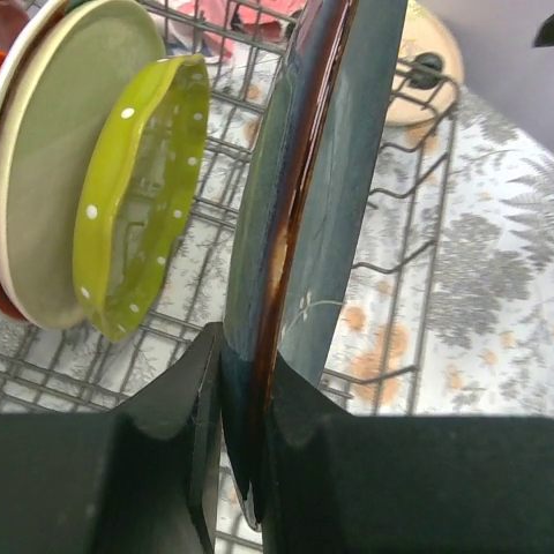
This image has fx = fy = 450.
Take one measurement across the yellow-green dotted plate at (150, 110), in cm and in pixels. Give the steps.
Physical span ≈ 15.6 cm
Edges: (99, 329), (175, 58)
Span in the image = √((175 − 99)² + (329 − 58)²) = 281 px
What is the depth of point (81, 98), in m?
0.244
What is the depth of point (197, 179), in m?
0.432
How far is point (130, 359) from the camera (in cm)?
36.2
